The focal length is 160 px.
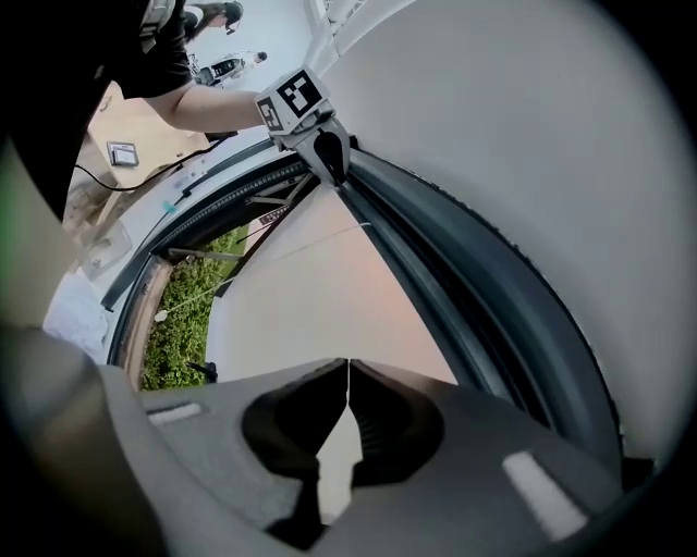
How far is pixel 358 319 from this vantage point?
0.918 feet

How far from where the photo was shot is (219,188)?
1.375ft

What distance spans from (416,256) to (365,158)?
0.24 metres

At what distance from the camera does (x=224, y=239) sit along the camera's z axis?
5.54 meters

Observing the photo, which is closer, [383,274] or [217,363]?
[383,274]

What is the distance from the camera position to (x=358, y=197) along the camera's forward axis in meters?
0.25

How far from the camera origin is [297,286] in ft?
1.32

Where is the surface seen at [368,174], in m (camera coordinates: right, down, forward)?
(0.032, -0.164, 0.237)

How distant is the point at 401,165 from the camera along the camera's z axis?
32.6 centimetres

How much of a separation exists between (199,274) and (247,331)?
5434mm

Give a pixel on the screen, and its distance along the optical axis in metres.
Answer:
(315, 293), 0.361 metres

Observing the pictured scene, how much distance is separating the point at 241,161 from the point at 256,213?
1.75 meters

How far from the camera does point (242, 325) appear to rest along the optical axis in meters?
0.48

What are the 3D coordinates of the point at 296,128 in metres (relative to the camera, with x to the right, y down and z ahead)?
(-0.081, -0.231, 0.199)

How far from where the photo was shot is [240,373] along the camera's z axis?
0.40 m

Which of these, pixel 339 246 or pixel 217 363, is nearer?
pixel 339 246

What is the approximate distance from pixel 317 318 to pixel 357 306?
3.68 inches
